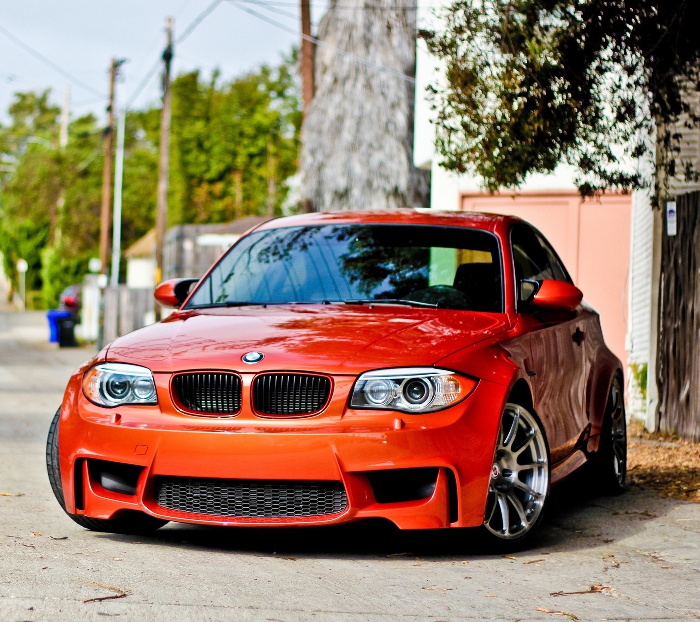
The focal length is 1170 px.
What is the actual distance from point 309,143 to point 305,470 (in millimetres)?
18651

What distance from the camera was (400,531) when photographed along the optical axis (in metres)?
5.83

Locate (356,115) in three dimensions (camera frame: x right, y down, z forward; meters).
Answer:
(0.12, -3.70, 22.27)

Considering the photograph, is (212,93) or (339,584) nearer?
(339,584)

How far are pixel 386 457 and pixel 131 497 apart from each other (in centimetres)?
114

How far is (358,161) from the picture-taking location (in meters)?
22.1

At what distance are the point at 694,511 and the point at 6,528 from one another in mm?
3654

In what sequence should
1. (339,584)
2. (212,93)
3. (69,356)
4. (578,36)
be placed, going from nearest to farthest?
1. (339,584)
2. (578,36)
3. (69,356)
4. (212,93)

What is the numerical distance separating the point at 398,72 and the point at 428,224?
16050 mm

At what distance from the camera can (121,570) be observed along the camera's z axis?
14.9ft

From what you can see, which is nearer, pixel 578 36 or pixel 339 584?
pixel 339 584

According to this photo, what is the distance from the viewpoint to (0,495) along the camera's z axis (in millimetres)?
6496

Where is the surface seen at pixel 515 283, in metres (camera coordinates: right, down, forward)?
(0.84, -0.14, 5.93)

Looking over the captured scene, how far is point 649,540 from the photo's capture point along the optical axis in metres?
5.73

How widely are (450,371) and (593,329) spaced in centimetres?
254

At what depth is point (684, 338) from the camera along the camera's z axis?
9172 millimetres

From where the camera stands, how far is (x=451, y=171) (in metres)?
9.11

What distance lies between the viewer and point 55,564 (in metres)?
4.62

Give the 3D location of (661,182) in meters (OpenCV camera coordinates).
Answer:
(2.72, -1.12, 10.26)

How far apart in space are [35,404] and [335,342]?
837cm

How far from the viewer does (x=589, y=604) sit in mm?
4313

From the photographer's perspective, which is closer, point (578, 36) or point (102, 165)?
point (578, 36)

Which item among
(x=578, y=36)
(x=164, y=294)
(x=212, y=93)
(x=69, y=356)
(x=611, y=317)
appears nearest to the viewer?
(x=164, y=294)
